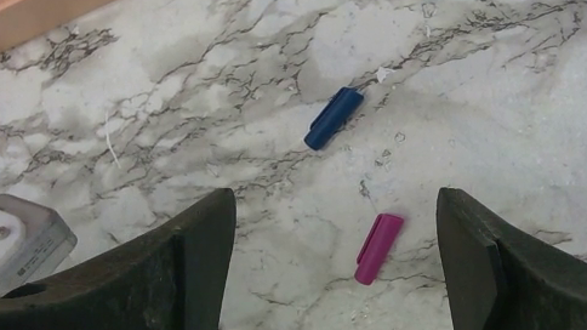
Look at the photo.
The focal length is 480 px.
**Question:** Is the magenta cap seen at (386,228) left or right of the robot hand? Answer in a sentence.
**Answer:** The magenta cap seen at (386,228) lies to the gripper's right.

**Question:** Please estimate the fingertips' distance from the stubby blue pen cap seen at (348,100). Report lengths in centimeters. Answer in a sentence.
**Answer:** The gap between the jaw tips and the stubby blue pen cap seen at (348,100) is about 12.2 cm.

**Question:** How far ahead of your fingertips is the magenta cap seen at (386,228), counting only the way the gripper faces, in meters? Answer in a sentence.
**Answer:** To be level with the magenta cap seen at (386,228), the gripper must still advance 0.045 m.

